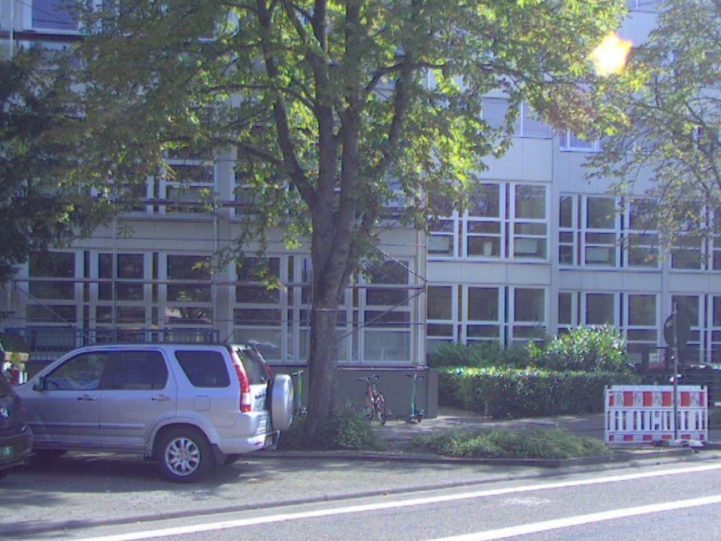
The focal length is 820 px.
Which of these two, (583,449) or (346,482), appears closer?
(346,482)

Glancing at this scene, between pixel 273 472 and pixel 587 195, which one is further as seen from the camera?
pixel 587 195

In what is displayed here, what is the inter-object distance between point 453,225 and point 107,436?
2254cm

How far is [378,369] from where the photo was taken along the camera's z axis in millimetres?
21618

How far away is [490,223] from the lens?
103ft

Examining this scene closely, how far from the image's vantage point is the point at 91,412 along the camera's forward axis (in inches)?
387

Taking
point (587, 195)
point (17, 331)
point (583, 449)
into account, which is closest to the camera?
point (583, 449)

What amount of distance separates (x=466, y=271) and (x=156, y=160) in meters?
21.8

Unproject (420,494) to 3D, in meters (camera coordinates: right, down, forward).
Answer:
(0.64, 2.36, 8.89)

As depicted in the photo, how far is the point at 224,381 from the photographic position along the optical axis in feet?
31.9

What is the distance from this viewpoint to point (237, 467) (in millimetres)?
10329

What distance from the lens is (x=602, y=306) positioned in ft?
115

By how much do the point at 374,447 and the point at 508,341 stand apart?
17.1 meters

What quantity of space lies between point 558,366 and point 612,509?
16020 mm

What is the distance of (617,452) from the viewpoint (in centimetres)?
1273

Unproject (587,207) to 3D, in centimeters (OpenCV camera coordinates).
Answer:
(972, -254, 3684)

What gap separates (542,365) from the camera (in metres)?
23.1

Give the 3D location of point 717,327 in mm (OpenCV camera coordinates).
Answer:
(14576, 2354, 34951)

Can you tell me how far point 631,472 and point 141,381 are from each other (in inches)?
253

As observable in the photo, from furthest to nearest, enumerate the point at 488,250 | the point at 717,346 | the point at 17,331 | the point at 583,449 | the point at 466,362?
the point at 488,250 → the point at 717,346 → the point at 466,362 → the point at 17,331 → the point at 583,449

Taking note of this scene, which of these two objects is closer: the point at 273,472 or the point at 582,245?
the point at 273,472

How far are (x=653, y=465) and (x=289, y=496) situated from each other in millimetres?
5735

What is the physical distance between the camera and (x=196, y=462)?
963 centimetres
